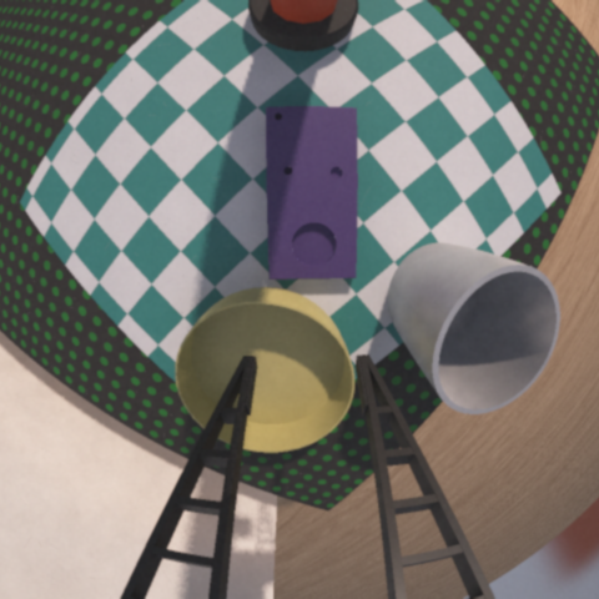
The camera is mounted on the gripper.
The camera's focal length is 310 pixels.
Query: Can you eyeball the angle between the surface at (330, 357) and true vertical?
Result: About 90 degrees
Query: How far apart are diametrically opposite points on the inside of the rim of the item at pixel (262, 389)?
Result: About 14.3 cm
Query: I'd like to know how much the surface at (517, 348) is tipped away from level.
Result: About 89 degrees
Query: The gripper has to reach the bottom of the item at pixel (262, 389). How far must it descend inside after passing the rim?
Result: About 3.7 cm
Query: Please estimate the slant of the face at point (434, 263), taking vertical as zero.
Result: About 2 degrees
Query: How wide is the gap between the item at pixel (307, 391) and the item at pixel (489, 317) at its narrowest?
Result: About 4.3 cm
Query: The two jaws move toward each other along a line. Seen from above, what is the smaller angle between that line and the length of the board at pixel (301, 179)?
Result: About 90 degrees
